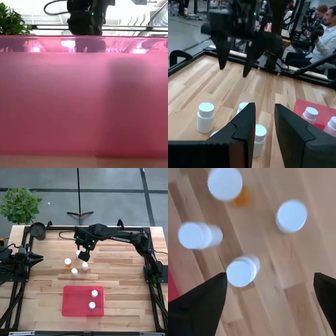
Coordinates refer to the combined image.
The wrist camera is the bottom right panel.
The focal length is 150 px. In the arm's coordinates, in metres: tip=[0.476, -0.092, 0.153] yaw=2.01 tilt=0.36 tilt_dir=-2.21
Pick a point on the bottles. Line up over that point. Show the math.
Bottles: at (241, 270)
Going straight down, the gripper lands at: (279, 258)
Error right in the image ≈ -0.046 m
Error up in the image ≈ -0.011 m
Image right, in the arm's axes = (cos(yaw), sin(yaw)) = (cos(2.01), sin(2.01)) = (-0.425, 0.905)
Image up, in the arm's axes = (-sin(yaw), cos(yaw)) = (-0.905, -0.425)
Move = error right × image right + error up × image up = -0.046 × (-0.425, 0.905) + (-0.011) × (-0.905, -0.425) = (0.030, -0.037) m
New position = tip + move = (0.476, -0.092) + (0.030, -0.037) = (0.506, -0.129) m
Distance to move = √(0.030² + (-0.037)²) = 0.048 m
Lined up before the move (within 0.02 m)? 0.048 ≥ 0.02, so no
